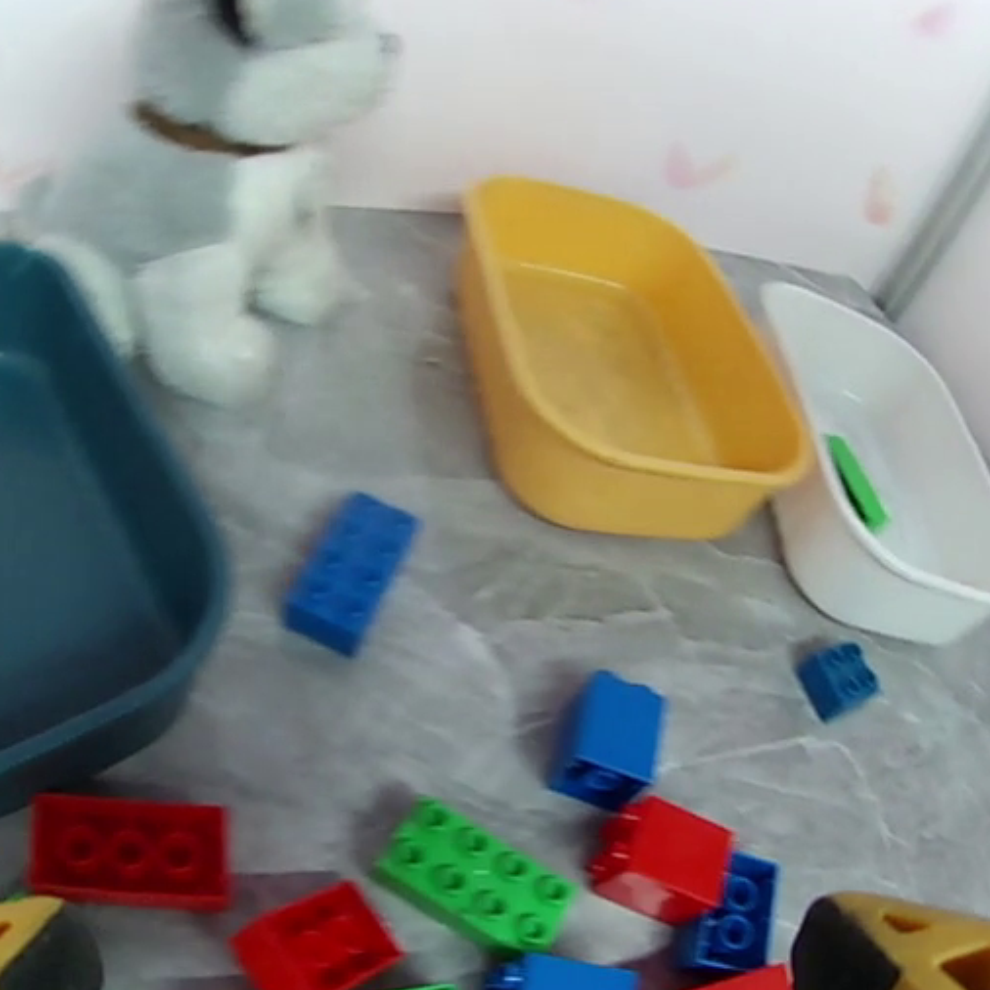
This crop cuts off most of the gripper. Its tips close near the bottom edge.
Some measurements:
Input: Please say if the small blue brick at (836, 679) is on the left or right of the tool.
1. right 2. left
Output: 1
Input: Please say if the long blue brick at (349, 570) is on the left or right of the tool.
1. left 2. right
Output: 1
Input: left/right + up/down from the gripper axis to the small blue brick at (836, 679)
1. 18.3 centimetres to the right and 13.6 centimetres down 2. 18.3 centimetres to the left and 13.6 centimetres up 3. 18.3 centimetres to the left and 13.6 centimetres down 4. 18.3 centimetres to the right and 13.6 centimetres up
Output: 1
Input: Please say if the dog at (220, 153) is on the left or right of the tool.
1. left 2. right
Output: 1
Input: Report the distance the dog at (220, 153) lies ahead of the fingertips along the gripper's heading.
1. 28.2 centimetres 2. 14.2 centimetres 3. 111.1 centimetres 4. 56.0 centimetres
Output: 1
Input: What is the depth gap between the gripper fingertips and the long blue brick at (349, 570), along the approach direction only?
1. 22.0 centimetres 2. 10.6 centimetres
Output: 1
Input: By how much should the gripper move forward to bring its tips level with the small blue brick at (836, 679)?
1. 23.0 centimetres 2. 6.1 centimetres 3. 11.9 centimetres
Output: 1
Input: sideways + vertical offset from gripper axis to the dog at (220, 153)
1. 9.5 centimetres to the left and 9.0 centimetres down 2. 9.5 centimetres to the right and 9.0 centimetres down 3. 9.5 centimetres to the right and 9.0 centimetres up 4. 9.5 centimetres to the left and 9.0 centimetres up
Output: 4
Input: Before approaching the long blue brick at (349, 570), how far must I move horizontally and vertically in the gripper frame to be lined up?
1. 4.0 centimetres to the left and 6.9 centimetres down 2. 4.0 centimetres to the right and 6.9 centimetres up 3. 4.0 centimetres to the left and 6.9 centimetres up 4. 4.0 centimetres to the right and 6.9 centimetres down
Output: 1
